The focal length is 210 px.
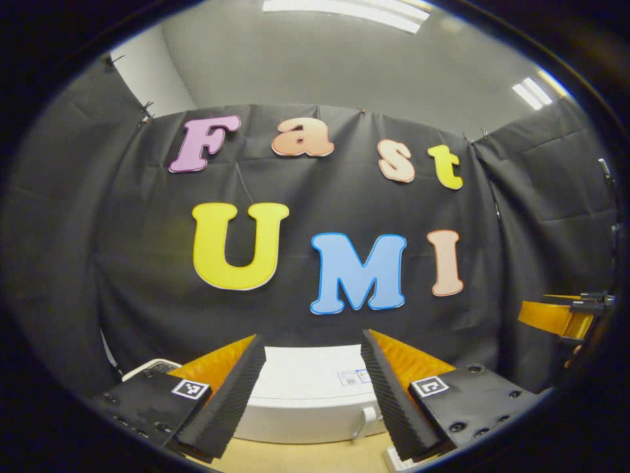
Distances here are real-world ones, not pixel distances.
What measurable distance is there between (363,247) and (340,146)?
50.0 cm

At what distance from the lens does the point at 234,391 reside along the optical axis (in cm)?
6.7

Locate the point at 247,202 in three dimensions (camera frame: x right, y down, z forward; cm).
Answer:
(-24.4, -13.9, 72.0)

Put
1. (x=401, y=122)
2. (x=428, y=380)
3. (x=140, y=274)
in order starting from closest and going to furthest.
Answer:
1. (x=428, y=380)
2. (x=140, y=274)
3. (x=401, y=122)

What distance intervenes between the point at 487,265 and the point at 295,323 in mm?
950

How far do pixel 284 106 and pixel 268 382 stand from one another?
4.030 feet

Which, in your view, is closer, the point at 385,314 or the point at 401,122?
the point at 385,314

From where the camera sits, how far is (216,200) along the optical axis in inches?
27.44

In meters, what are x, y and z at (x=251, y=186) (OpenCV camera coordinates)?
(-0.235, -0.211, 0.738)

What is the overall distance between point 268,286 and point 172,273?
1.138 feet

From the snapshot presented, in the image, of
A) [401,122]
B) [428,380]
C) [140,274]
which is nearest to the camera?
[428,380]

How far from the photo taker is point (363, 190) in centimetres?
79.2

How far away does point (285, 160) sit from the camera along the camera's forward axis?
0.779m

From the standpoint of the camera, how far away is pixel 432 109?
1648 mm

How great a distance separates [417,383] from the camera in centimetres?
6.0

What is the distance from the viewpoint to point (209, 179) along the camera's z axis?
0.711 metres

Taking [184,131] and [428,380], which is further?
[184,131]

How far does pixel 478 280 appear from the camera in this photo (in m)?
0.756

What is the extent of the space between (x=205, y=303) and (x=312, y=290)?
0.376 meters

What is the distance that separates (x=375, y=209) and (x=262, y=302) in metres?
0.562

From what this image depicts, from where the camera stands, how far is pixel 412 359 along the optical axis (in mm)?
87

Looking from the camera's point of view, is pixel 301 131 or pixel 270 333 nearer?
pixel 270 333

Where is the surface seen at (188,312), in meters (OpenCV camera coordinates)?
(-0.437, 0.295, 0.584)
